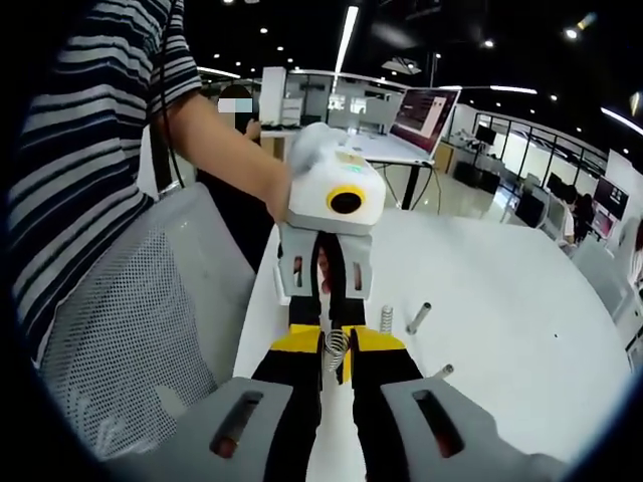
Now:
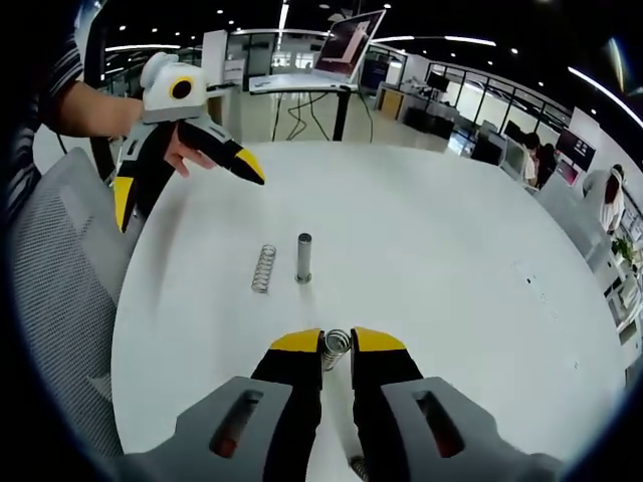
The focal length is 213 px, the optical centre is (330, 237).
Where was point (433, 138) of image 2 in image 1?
[480, 192]
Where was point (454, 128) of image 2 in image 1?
[500, 181]
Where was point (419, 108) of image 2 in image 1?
[468, 162]
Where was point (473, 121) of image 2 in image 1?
[518, 173]
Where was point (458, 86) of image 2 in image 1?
[504, 138]
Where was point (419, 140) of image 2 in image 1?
[467, 194]
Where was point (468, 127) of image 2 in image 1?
[513, 180]
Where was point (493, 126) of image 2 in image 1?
[537, 179]
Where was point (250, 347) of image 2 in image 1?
hidden
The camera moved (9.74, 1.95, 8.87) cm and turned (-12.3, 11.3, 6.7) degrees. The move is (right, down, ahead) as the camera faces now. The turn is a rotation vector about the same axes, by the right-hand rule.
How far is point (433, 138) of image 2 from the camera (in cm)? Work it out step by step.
Match in image 1: (480, 192)
Lens distortion: too large to triangulate
Estimated depth ≈ 384.7 cm
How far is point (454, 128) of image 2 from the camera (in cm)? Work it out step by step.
Match in image 1: (500, 181)
Lens distortion: too large to triangulate
Estimated depth ≈ 393.5 cm
